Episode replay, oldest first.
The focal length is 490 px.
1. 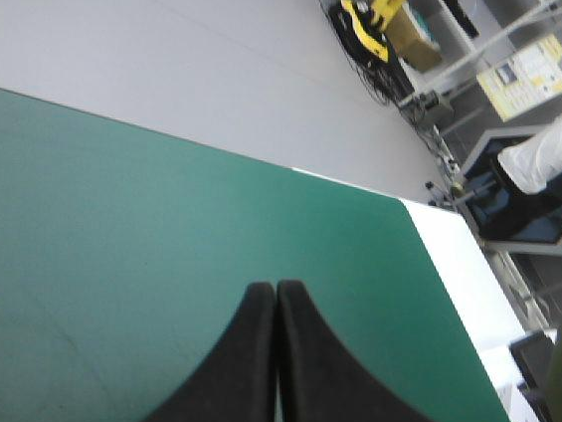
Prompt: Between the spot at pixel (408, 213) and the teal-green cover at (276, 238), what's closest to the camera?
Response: The teal-green cover at (276, 238)

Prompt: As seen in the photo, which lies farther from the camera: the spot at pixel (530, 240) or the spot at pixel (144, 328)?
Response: The spot at pixel (530, 240)

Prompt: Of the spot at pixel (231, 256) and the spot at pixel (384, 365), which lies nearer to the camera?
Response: The spot at pixel (231, 256)

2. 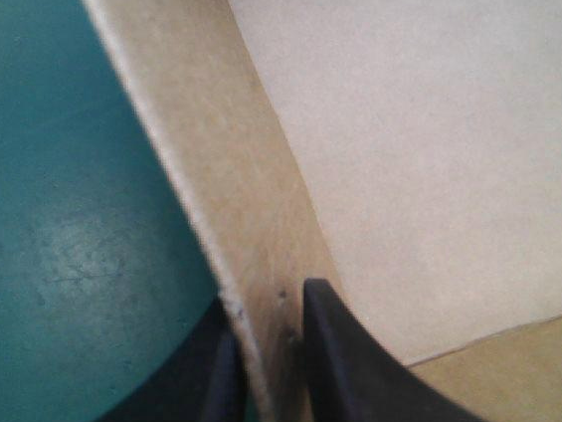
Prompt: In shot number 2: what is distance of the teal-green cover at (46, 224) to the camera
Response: 0.192 m

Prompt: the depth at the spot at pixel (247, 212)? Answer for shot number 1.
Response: 0.675 m

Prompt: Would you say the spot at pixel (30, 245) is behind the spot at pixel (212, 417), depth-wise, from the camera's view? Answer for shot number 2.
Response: Yes

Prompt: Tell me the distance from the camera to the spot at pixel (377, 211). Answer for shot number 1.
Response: 0.988 m

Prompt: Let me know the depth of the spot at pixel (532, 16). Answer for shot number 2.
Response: 0.182 m

